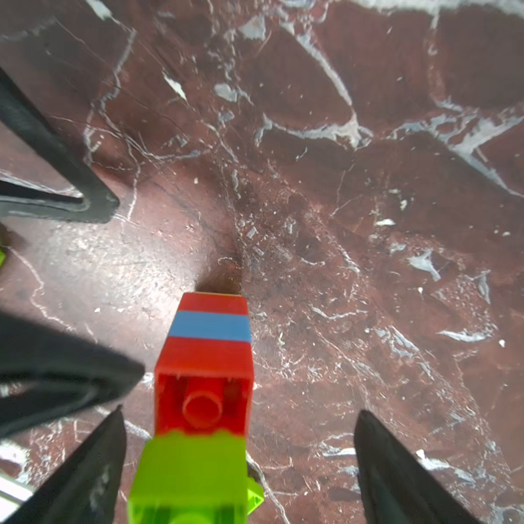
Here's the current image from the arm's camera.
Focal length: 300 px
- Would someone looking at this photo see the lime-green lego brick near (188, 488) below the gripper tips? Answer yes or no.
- yes
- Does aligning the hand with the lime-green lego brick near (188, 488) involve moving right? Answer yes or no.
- no
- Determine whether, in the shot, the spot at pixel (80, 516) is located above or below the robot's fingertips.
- below
